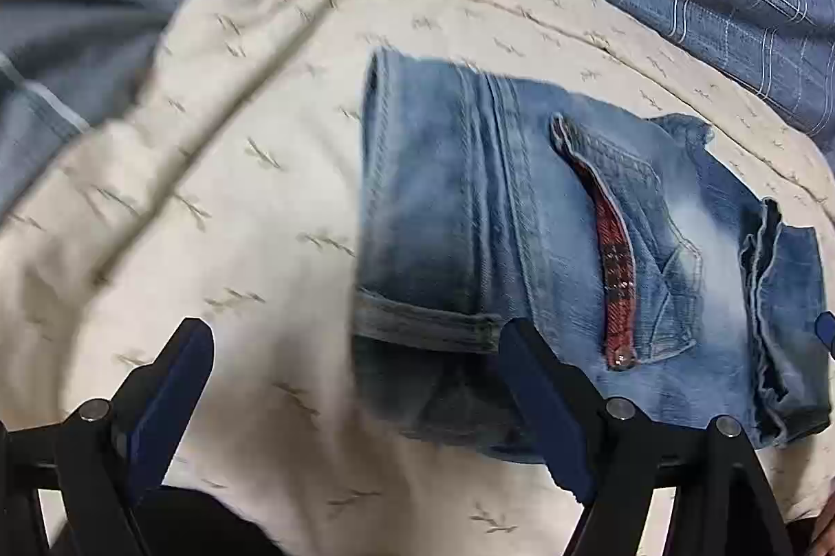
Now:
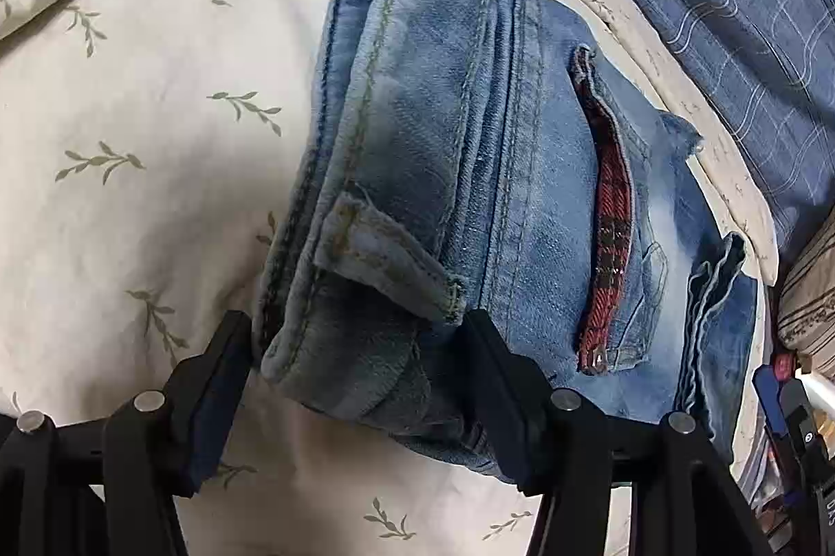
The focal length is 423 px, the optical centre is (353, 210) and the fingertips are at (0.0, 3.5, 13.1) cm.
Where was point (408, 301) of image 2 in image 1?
[436, 345]
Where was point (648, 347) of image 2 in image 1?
[695, 332]
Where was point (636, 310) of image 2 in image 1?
[663, 307]
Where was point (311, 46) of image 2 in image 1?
[358, 184]
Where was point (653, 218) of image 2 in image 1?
[678, 219]
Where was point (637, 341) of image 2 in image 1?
[674, 332]
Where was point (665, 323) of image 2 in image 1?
[714, 305]
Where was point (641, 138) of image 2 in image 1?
[638, 160]
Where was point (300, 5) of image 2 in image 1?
[342, 150]
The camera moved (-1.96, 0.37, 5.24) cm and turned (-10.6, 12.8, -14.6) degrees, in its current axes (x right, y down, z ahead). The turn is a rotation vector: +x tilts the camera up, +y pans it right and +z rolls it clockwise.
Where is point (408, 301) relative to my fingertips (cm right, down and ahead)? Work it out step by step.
In image 1: (436, 345)
Lens distortion: small
Corrected for the turn = (436, 345) rotated by (10.6, -12.8, 14.6) degrees = (315, 266)
Parallax in x = 315 − 408 = -93 px
Pixels from centre = 315 − 353 = -38 px
Depth = (focal length × move right − pixels from centre × move ahead) ÷ parallax = (423 × (-1.96) − (-38) × 5.24) ÷ (-93) = (-829.08 − (-199.12)) ÷ (-93) = -629.96 ÷ (-93) = 6.8 cm
Right of the camera = (x − centre x) × depth ÷ focal length = (408 − 353) × 6.8 ÷ 423 = 0.9 cm
Down from the camera = (y − centre y) × depth ÷ focal length = (301 − 210) × 6.8 ÷ 423 = 1.5 cm
From the fingertips = (right, down, depth) − fingertips = (0.9, 1.5, 6.8) − (0.0, 3.5, 13.1) = (0.9, -2.0, -6.3) cm
If I closed now, would that point be between the fingertips? no
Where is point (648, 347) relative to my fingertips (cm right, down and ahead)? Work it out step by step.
In image 1: (695, 332)
Lens distortion: too large to triangulate
Depth by eye ≈ 16.6 cm
Right of the camera ≈ 14.8 cm
Down from the camera ≈ 6.9 cm
From the fingertips = (right, down, depth) − fingertips = (14.8, 6.9, 16.6) − (0.0, 3.5, 13.1) = (14.8, 3.4, 3.5) cm
If I closed now, would that point be between the fingertips? no
